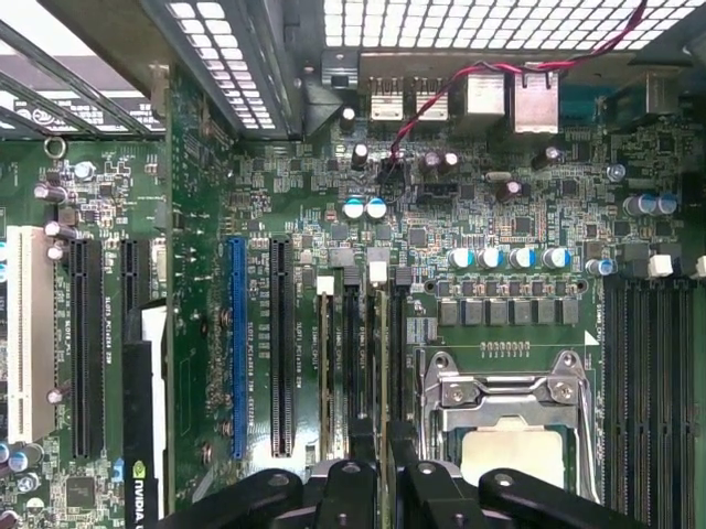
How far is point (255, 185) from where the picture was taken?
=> 186 mm
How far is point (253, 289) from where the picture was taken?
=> 186 mm
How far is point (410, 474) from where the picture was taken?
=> 106 mm
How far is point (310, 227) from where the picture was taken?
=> 186 mm
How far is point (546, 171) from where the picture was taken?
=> 190 mm
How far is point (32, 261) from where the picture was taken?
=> 171 mm
